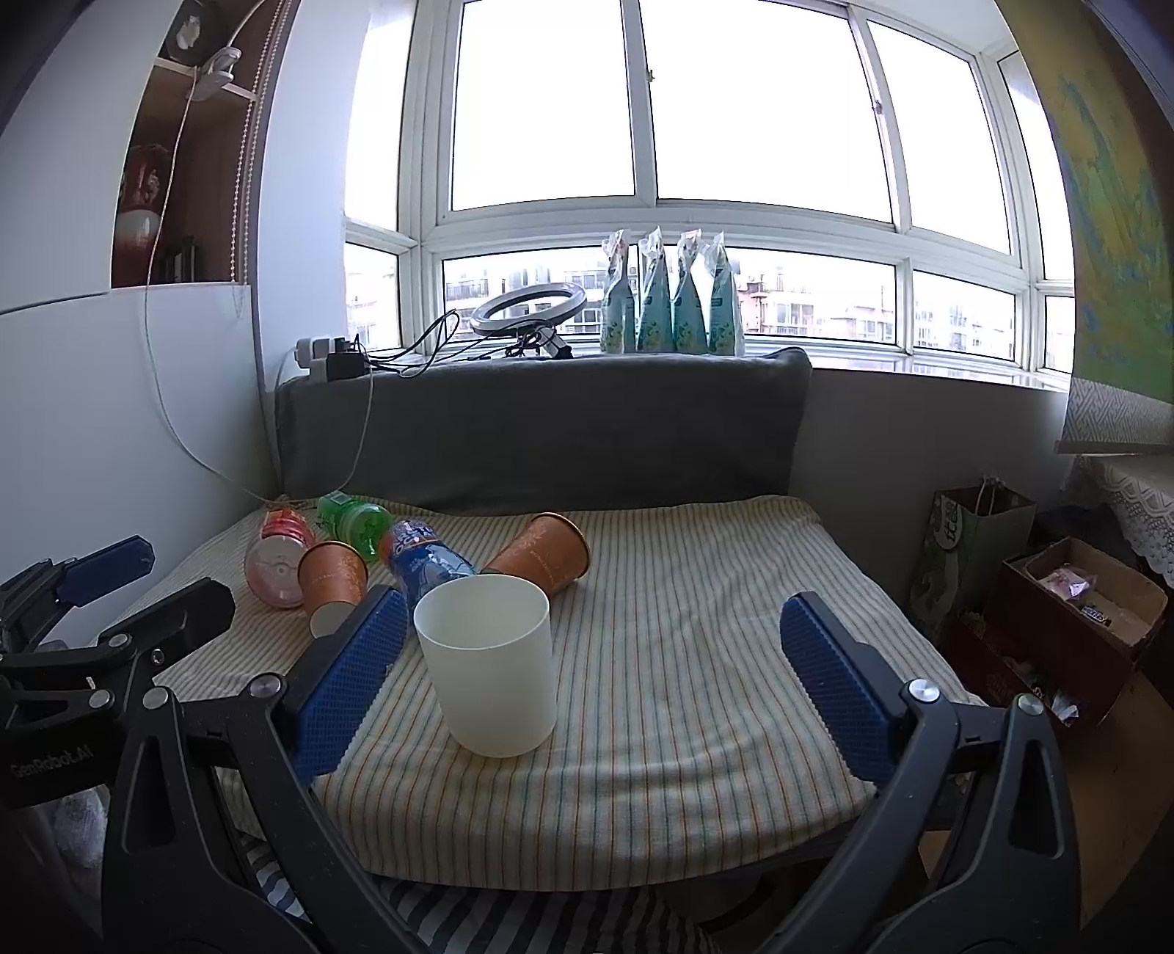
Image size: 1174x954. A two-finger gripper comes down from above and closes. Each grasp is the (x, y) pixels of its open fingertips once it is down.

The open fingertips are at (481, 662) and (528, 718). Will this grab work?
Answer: Yes

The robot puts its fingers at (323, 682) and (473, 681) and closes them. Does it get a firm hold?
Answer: No

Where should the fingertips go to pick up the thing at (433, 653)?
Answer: [[411, 677], [573, 663]]

